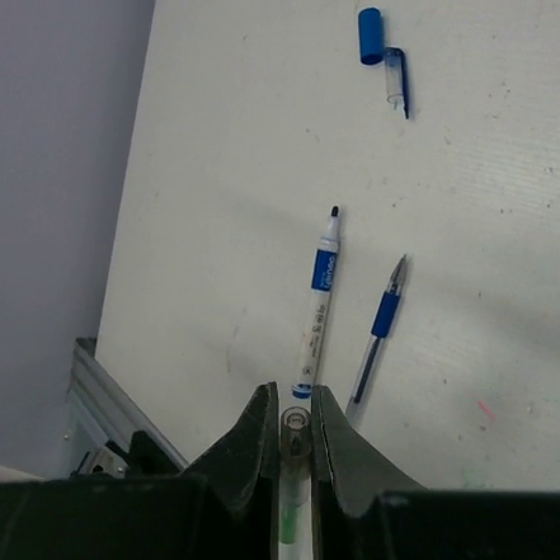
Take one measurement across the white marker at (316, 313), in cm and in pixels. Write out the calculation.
Actual size: about 13.6 cm
Endpoints: (301, 398), (335, 207)
Size in pixels = sqrt((335 - 301)^2 + (398 - 207)^2) = 194 px
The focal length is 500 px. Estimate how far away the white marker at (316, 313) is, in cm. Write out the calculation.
Depth = focal length * actual size / size in pixels = 500 * 13.6 / 194 = 35.1 cm
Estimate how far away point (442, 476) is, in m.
0.29
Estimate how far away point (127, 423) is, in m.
0.56
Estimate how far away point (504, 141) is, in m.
0.27
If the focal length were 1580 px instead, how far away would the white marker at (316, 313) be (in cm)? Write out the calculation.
Depth = focal length * actual size / size in pixels = 1580 * 13.6 / 194 = 110.8 cm
